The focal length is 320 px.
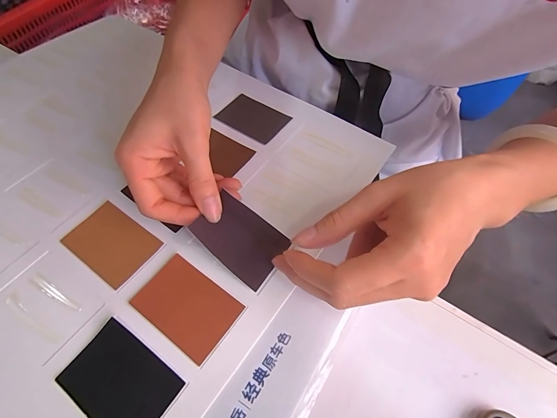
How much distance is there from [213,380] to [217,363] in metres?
0.01

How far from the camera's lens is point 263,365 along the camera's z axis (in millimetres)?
211

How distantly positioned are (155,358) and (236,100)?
0.849 feet

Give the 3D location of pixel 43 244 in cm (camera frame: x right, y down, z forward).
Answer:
(-18.7, 2.8, 24.8)

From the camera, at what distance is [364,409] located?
22.5cm

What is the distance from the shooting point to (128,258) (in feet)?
0.80

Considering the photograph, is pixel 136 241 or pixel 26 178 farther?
pixel 26 178

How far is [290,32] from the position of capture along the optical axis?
344 mm

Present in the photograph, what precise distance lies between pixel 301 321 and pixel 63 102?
333mm

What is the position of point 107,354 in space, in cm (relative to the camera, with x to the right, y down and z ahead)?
(-11.3, 9.5, 20.7)

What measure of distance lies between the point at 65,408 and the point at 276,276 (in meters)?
0.15

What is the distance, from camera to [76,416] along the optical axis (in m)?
0.19

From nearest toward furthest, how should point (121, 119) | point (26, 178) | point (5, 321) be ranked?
point (5, 321)
point (26, 178)
point (121, 119)

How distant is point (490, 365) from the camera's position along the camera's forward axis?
0.25 metres

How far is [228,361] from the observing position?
0.21 m

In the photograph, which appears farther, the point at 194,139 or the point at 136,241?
the point at 136,241

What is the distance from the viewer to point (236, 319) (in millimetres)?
224

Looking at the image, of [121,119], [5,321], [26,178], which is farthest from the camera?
[121,119]

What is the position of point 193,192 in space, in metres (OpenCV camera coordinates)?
(-0.063, -0.012, 0.235)

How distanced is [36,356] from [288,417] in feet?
0.55

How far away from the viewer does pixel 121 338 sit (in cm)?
21.2

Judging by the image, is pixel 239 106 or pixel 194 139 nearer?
pixel 194 139

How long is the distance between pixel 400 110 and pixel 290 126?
120mm
